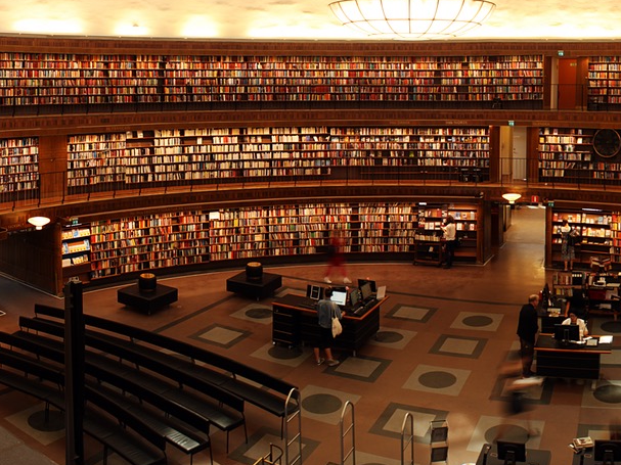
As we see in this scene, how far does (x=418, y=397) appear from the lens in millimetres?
11518

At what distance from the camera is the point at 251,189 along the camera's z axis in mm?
18211

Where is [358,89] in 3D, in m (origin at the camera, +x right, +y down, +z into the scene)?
(0.98, -2.91, 19.46)

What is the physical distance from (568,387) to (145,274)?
295 inches

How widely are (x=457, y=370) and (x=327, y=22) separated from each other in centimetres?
763

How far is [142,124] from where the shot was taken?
1777 centimetres

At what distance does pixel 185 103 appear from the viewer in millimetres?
18929

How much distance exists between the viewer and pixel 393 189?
18.6 metres

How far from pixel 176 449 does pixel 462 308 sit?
652 centimetres

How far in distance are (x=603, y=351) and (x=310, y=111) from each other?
29.1ft

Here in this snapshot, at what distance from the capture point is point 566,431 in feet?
33.9

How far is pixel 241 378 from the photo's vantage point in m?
12.5

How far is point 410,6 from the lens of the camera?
8.79m

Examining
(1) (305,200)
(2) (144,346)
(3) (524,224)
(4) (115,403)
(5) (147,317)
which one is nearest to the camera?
(4) (115,403)

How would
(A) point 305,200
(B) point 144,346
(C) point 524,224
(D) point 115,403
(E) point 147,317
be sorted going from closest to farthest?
(D) point 115,403 → (B) point 144,346 → (E) point 147,317 → (A) point 305,200 → (C) point 524,224

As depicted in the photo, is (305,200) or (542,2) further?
(305,200)

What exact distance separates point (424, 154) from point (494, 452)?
11.1 m

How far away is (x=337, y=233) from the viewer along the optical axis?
19266 mm

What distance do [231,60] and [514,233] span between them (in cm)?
792

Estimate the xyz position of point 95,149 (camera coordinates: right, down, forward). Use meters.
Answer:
(-3.92, -1.53, 18.13)

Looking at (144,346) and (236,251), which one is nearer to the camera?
(144,346)

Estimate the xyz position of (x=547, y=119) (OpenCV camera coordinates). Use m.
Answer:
(4.57, -2.19, 18.13)

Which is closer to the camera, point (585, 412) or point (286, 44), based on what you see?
point (585, 412)
